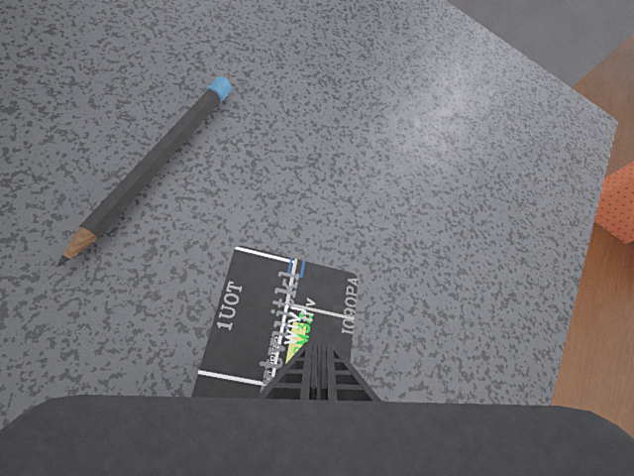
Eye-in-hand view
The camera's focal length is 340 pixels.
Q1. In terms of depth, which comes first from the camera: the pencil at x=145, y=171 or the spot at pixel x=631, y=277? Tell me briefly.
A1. The pencil at x=145, y=171 is in front.

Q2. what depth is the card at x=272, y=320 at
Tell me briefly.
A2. 131 millimetres or so.

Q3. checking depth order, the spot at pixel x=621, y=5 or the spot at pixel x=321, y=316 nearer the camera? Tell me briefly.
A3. The spot at pixel x=321, y=316 is closer to the camera.

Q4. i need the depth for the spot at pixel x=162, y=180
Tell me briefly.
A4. Close to 144 millimetres.

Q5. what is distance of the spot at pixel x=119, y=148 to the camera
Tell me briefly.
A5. Close to 146 millimetres.

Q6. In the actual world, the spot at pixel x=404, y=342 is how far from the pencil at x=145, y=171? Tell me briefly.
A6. That's roughly 126 millimetres.

